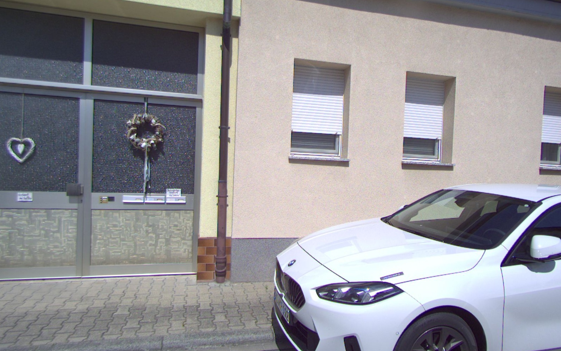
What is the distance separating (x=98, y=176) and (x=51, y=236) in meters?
0.90

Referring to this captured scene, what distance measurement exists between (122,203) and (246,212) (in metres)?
1.62

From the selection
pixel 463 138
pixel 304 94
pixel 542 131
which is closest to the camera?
pixel 304 94

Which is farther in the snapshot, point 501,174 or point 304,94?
point 501,174

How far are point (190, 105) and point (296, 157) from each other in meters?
1.57

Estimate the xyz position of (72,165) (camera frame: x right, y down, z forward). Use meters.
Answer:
(-2.61, -0.12, 4.34)

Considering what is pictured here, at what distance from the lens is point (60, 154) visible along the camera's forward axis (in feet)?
14.2

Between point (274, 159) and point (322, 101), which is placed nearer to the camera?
point (274, 159)

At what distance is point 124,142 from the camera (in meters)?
4.50

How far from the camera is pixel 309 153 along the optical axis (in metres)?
5.08

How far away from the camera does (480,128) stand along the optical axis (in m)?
5.46

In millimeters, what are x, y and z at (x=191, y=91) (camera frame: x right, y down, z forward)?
(-1192, -1088, 4670)

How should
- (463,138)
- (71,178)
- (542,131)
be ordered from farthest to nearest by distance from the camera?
(542,131)
(463,138)
(71,178)

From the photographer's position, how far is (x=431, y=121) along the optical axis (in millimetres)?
5558

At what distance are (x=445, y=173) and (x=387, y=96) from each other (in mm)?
1476

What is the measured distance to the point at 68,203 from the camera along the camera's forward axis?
4.35 metres

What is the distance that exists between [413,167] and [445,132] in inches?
32.0

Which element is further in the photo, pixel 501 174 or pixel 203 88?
pixel 501 174

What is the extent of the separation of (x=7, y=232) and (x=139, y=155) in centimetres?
176

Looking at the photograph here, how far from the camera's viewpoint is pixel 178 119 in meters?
4.68

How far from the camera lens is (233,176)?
4.51 meters

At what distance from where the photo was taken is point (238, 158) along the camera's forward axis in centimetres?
454

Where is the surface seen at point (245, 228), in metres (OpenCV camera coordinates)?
(-0.46, 0.67, 4.58)
